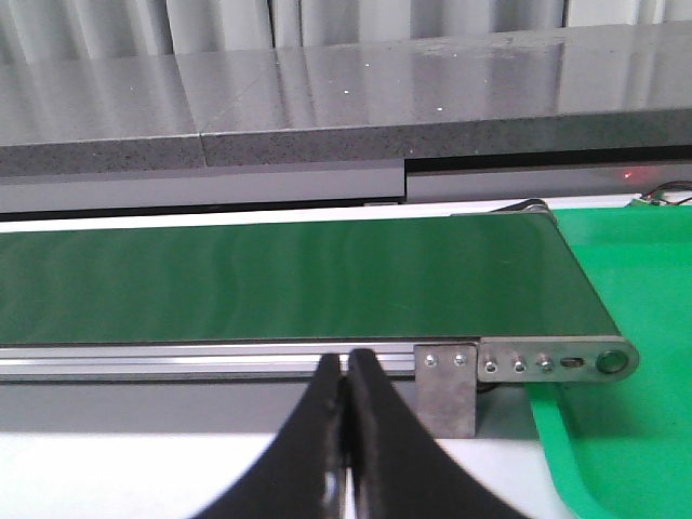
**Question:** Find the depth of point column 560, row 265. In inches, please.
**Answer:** 13.6 inches, roughly.

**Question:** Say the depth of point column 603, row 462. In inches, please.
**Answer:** 11.5 inches or so.

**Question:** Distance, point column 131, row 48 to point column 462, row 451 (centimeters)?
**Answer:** It's about 114.0 centimeters.

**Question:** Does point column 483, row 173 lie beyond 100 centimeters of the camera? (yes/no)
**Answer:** No

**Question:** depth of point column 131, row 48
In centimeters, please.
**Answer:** Roughly 116.0 centimeters.

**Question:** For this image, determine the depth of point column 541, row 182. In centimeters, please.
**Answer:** Approximately 59.1 centimeters.

